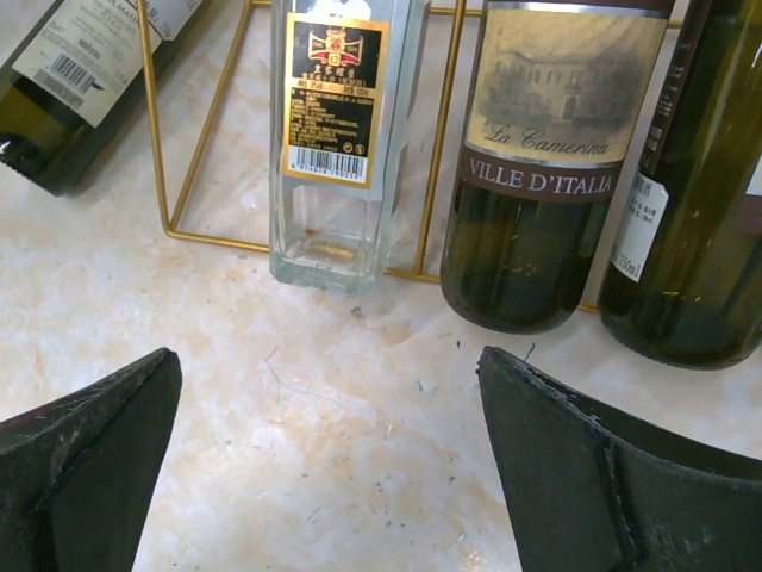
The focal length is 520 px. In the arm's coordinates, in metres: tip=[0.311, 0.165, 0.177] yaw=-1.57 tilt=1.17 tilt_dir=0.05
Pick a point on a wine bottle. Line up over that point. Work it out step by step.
Wine bottle: at (348, 44)
Where the gripper would land: (369, 406)
Gap right in the image ≈ 0.002 m
Gap up in the image ≈ 0.141 m
Image right, in the arm's axes = (cos(yaw), sin(yaw)) = (cos(-1.57), sin(-1.57)) = (0.001, -1.000)
Image up, in the arm's axes = (-sin(yaw), cos(yaw)) = (1.000, 0.001)
Move = gap right × image right + gap up × image up = 0.002 × (0.001, -1.000) + 0.141 × (1.000, 0.001) = (0.141, -0.002) m
New position = tip + move = (0.311, 0.165) + (0.141, -0.002) = (0.452, 0.163) m
Distance to move = √(0.141² + (-0.002)²) = 0.141 m
Already lined up (within 0.02 m)? 0.141 ≥ 0.02, so no
